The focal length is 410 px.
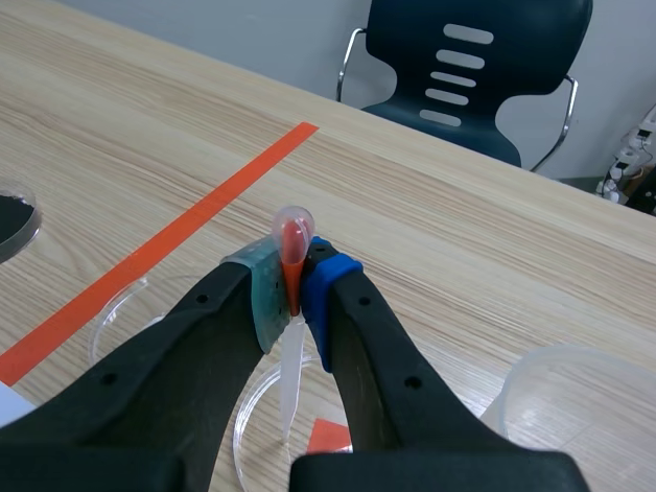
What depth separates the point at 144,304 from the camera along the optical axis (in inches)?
9.88

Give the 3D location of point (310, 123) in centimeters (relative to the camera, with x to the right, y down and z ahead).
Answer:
(-1.8, -12.6, 42.0)

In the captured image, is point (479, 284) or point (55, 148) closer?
point (479, 284)

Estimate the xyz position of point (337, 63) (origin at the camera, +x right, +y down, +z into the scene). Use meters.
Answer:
(0.025, -0.471, 1.047)

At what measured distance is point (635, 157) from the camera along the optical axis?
1.406 metres

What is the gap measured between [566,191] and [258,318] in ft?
1.272

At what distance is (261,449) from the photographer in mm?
201

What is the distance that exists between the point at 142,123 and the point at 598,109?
1482mm

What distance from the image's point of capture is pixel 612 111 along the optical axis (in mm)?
1341

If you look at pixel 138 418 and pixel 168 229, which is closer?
pixel 138 418

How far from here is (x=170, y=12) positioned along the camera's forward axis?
94.7cm

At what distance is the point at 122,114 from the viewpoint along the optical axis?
0.393 m

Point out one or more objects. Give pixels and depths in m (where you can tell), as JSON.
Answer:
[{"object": "red bulb", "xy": [294, 234], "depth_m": 0.099}, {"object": "clear beaker", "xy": [579, 397]}, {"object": "clear pipette", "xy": [291, 356]}]

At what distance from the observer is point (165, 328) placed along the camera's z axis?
0.249ft

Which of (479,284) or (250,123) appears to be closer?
(479,284)

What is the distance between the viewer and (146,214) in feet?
1.000

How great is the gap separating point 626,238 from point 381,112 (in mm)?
755

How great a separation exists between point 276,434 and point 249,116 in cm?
31.5
